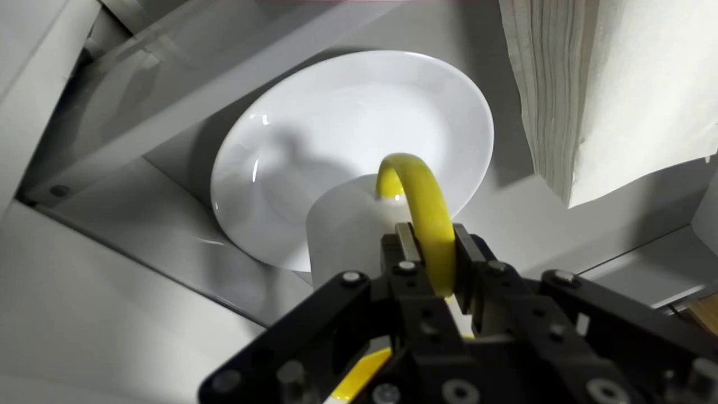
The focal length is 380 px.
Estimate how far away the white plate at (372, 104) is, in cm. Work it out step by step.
Real size: about 17.6 cm
Edges: (213, 205), (485, 100)
Apparent size = sqrt((485 - 213)^2 + (205 - 100)^2) = 292 px
Depth = focal length * real size / apparent size = 380 * 17.6 / 292 = 22.9 cm
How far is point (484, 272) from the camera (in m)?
0.123
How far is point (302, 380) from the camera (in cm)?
8.6
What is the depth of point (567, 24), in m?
0.187
